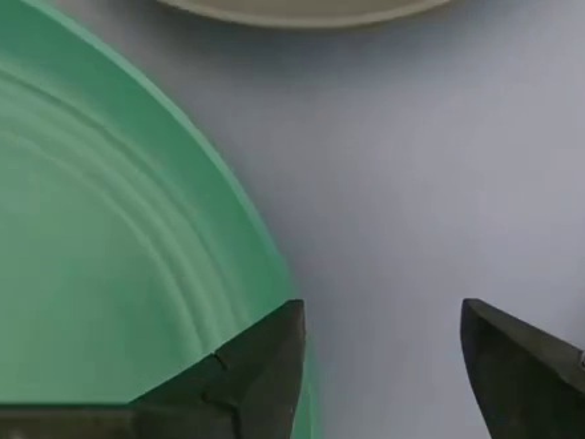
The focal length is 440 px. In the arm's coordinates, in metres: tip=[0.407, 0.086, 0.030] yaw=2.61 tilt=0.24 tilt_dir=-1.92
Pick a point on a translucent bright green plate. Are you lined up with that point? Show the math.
Translucent bright green plate: at (96, 261)
Going straight down, the gripper lands at: (374, 286)
Error right in the picture ~ -0.092 m
Error up in the picture ~ 0.009 m
Picture right, in the arm's axes = (cos(yaw), sin(yaw)) = (cos(2.61), sin(2.61)) = (-0.862, 0.507)
Picture up, in the arm's axes = (-sin(yaw), cos(yaw)) = (-0.507, -0.862)
Move = error right * picture right + error up * picture up = -0.092 * (-0.862, 0.507) + 0.009 * (-0.507, -0.862) = (0.075, -0.054) m
New position = tip + move = (0.407, 0.086) + (0.075, -0.054) = (0.482, 0.032) m
Length of the move = sqrt(0.075**2 + (-0.054)**2) = 0.092 m
Lined up (within 0.02 m)? 0.092 >= 0.02, so no
